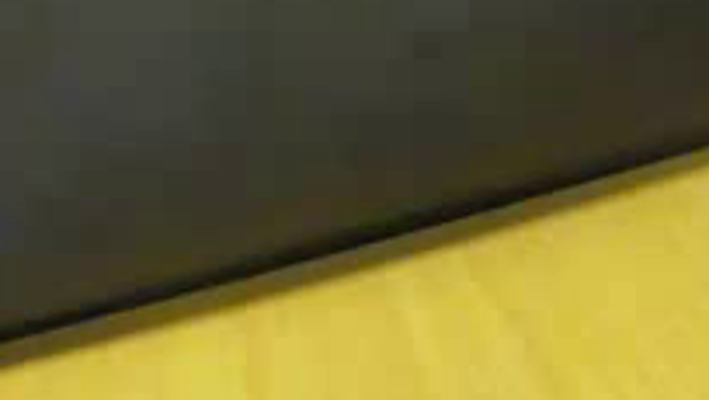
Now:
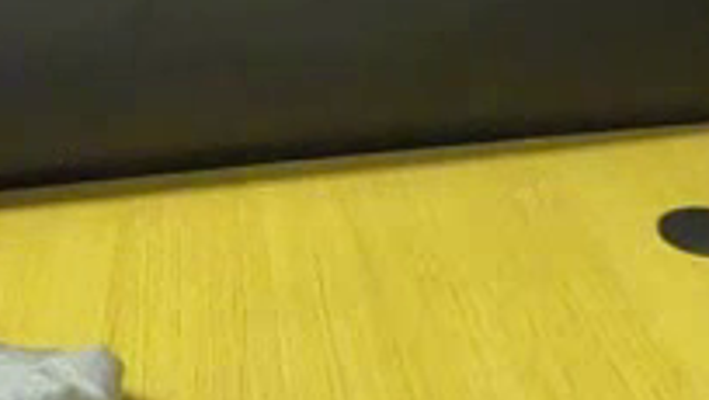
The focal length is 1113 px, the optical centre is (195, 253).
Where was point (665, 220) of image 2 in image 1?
out of view
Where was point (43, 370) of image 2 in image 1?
out of view
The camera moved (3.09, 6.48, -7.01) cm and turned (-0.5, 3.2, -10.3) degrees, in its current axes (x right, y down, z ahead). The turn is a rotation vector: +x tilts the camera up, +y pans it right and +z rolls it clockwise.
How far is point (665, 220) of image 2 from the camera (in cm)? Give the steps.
Match in image 1: out of view, so can't triangulate
Estimated depth ≈ 55.4 cm
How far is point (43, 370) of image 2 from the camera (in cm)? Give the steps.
Match in image 1: out of view, so can't triangulate
Estimated depth ≈ 43.4 cm
